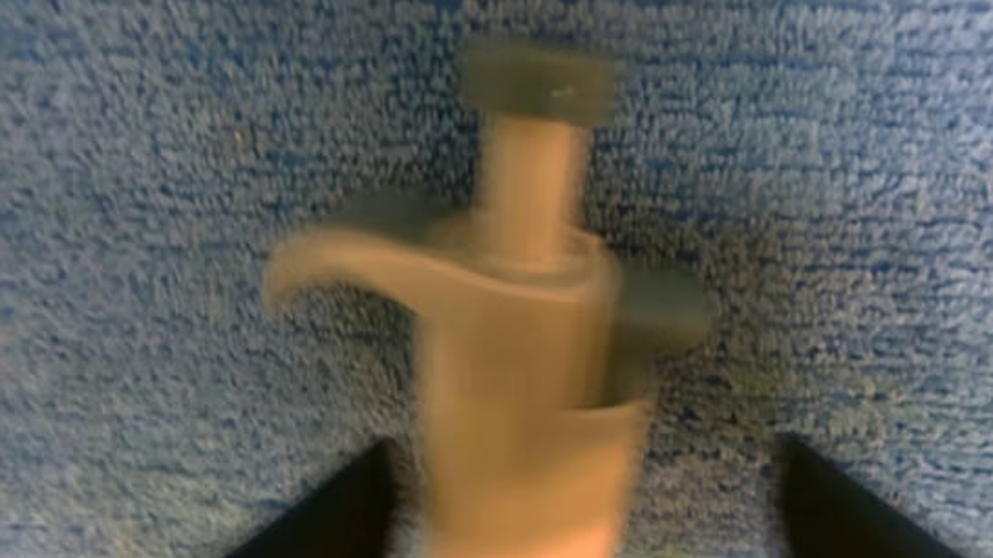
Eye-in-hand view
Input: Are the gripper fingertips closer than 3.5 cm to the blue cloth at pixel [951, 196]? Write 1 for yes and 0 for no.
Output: 0
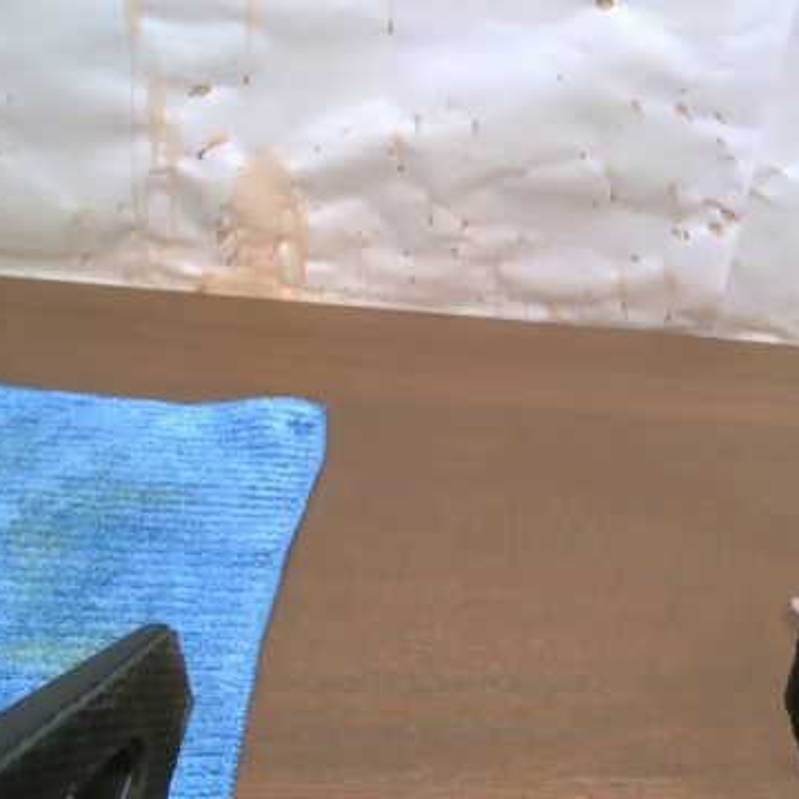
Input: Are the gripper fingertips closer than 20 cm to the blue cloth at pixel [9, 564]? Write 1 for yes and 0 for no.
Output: 0
